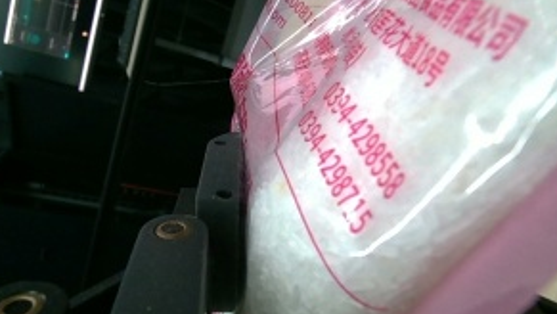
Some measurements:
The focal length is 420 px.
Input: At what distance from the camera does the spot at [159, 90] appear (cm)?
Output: 181.0 centimeters from the camera.
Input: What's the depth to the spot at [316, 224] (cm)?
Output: Close to 6.7 centimeters.
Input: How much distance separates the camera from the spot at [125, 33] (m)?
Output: I'd estimate 1.515 meters.
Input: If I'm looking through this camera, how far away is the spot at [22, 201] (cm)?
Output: The camera is 138.2 centimeters from the spot at [22, 201].
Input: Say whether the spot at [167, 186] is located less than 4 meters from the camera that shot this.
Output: Yes
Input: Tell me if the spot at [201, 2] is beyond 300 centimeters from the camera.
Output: No
